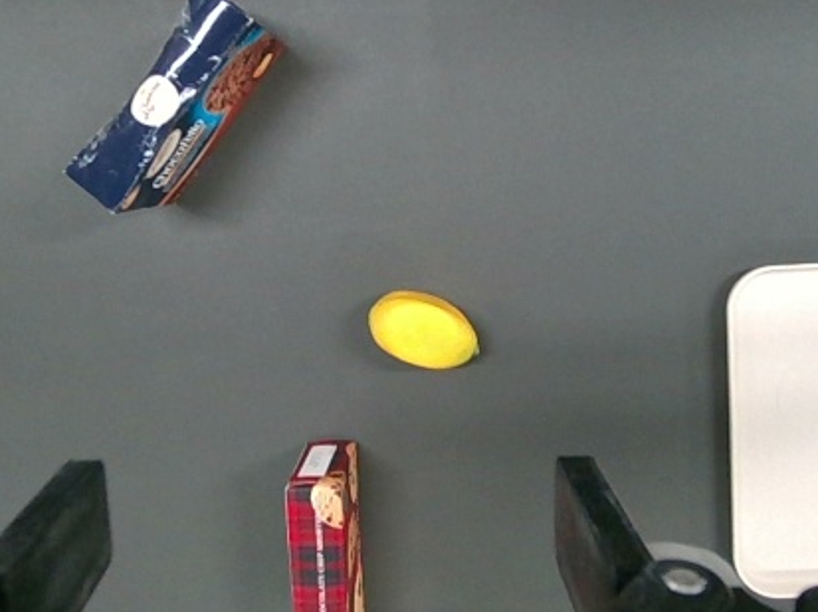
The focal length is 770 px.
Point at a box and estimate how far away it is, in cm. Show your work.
Position in the image: (135, 165)
Endpoints: (105, 207), (244, 12)
Apparent span = sqrt((244 - 105)^2 + (207 - 12)^2) = 239 px
Actual span: about 15.5 cm
Distance = focal length * actual span / apparent span = 770 * 15.5 / 239 = 49.9 cm
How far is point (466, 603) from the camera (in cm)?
61.3
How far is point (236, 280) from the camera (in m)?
0.596
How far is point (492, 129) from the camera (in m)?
0.577
